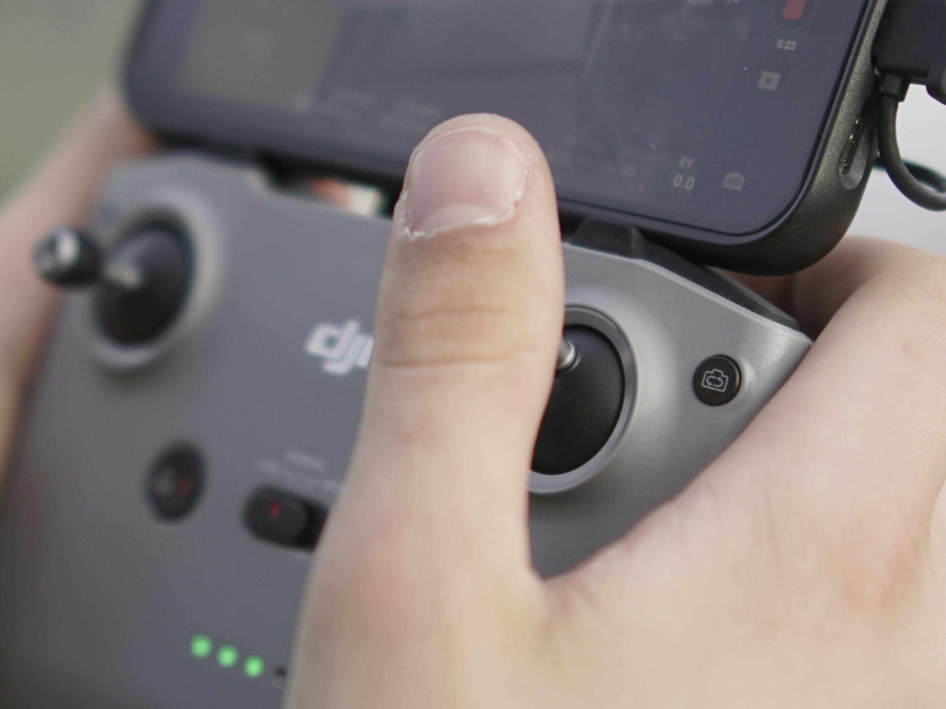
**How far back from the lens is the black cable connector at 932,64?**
11.2 inches.

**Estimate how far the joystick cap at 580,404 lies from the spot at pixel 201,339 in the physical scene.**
3.2 inches.

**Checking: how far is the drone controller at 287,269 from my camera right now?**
13.0 inches.

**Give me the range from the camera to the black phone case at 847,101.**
11.3 inches.

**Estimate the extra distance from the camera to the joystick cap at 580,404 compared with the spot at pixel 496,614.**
2.3 inches.

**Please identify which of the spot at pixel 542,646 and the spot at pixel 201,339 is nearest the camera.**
The spot at pixel 542,646.

